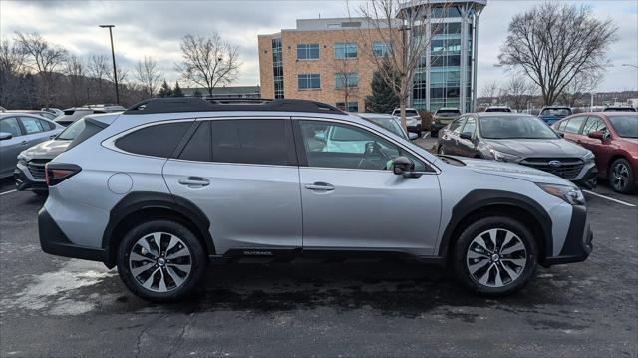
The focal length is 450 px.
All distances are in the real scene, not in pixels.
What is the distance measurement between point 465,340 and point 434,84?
2077 inches

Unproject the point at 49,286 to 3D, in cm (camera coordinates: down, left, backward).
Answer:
(106, 266, -443)

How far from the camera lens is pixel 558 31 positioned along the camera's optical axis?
134ft

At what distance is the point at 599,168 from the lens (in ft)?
30.7

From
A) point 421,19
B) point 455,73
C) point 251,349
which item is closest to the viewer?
point 251,349

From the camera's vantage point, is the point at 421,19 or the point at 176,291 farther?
the point at 421,19

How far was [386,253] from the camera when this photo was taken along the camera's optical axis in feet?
12.8

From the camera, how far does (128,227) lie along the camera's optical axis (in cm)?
390

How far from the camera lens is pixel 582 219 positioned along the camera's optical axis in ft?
12.9

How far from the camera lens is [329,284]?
4375 mm

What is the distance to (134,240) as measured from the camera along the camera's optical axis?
379cm

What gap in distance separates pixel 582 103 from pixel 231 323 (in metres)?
66.2

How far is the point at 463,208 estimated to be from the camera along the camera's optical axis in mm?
3783

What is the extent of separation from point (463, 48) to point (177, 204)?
52.9 metres

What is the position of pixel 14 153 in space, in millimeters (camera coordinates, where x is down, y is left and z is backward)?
(-573, 6736, -9906)

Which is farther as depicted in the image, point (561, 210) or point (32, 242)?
point (32, 242)

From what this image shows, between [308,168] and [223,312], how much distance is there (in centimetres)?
142

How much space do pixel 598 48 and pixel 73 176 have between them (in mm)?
46475

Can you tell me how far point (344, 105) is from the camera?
176 feet

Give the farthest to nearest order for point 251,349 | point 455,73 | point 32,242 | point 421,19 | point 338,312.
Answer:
1. point 455,73
2. point 421,19
3. point 32,242
4. point 338,312
5. point 251,349

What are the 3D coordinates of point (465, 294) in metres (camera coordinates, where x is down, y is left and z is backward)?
(1.06, -1.34, -4.10)

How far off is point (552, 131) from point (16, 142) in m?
11.4
